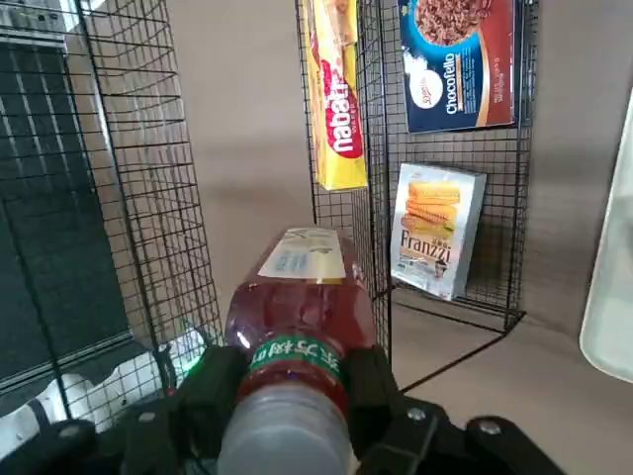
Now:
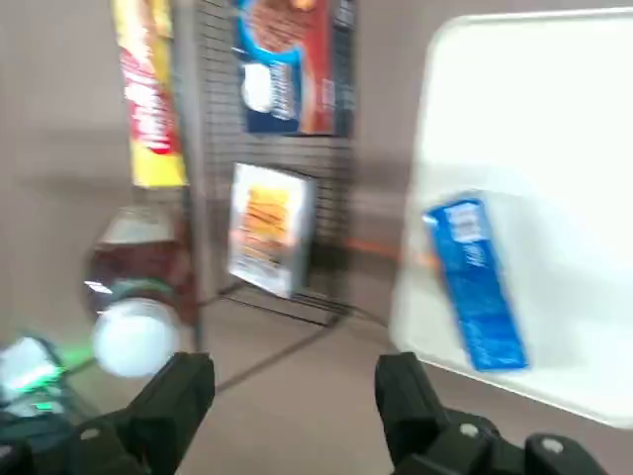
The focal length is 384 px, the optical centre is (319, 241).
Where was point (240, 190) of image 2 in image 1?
[402, 190]
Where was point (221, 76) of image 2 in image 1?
[379, 78]
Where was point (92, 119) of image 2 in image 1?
[254, 132]
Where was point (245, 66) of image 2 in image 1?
[411, 64]
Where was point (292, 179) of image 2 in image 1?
[460, 176]
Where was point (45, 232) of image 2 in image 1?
[213, 234]
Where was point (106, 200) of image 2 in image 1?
[265, 204]
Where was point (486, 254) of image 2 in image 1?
out of view
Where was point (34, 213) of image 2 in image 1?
[204, 217]
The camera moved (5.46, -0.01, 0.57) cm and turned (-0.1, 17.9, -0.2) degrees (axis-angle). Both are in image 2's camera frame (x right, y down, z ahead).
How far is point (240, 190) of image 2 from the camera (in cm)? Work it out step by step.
Match in image 1: (402, 190)
Lens distortion: small
With the camera's turn undone = (402, 190) rotated by (0.1, -17.9, 0.2) degrees = (281, 190)
Disparity in x = 281 - 240 = 41 px
Pixels from centre = 281 - 319 = -38 px
Depth = (focal length · move right - pixels from centre · move ahead) / disparity = (384 · 5.46 - (-38) · 0.57) / 41 = (2096.64 - (-21.66)) / 41 = 2118.3 / 41 = 51.7 cm
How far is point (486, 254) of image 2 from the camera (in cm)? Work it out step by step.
Match in image 1: out of view, so can't triangulate
Depth ≈ 36.2 cm
